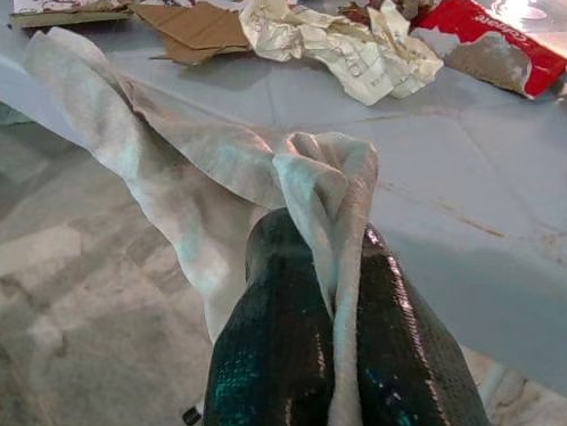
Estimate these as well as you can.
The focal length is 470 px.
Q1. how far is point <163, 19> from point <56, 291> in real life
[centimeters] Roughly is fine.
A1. I'd say 87 cm.

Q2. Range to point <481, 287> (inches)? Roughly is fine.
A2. Its depth is about 8 in.

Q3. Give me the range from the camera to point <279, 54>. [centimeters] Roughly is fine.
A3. Looks like 30 cm.

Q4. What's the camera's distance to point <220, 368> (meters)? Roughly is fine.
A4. 0.06 m from the camera.

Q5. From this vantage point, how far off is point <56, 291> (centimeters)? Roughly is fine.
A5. 104 cm or so.

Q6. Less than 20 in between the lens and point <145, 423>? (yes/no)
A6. No

